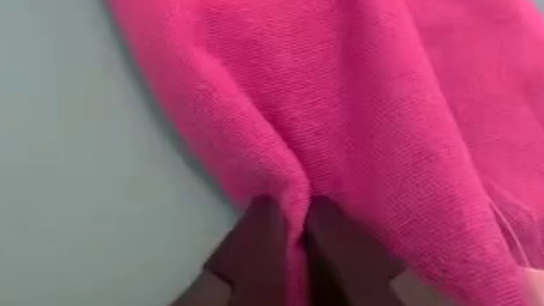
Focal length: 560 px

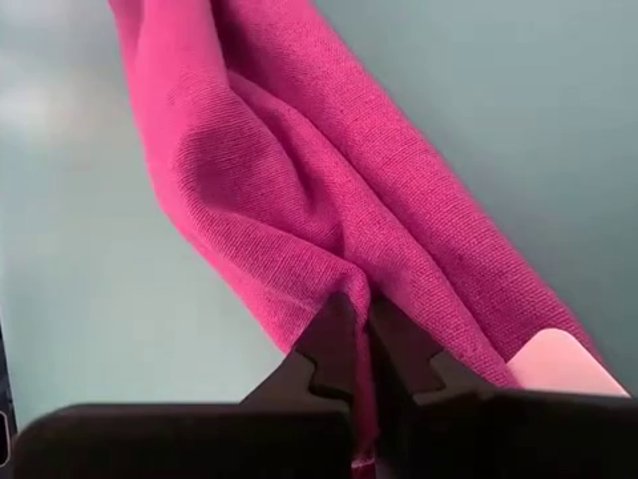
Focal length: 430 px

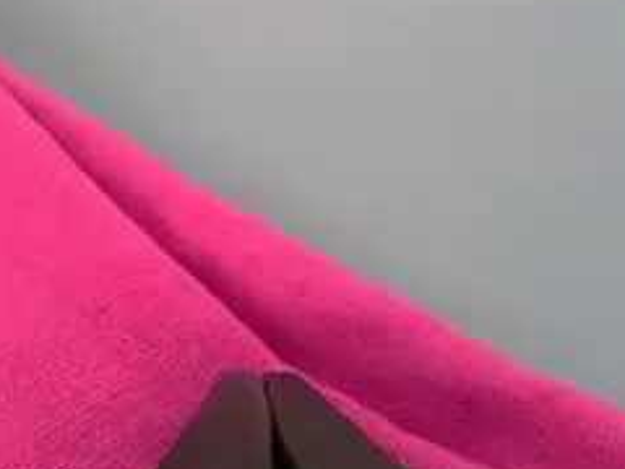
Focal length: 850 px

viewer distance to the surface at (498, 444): 13.4 centimeters.
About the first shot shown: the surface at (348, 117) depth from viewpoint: 13.3 centimeters.
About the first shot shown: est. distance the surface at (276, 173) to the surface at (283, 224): 3.2 centimeters.
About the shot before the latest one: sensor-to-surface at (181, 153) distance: 12.3 centimeters.
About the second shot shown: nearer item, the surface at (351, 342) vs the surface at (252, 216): The surface at (351, 342).
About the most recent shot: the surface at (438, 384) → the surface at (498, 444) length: 1.2 centimeters.
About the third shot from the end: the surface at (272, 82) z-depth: 13.3 centimeters.
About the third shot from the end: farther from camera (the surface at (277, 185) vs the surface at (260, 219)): The surface at (277, 185).
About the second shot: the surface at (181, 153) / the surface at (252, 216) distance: 2.7 centimeters.
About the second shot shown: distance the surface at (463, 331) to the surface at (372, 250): 3.0 centimeters.
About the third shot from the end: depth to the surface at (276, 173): 12.4 centimeters.
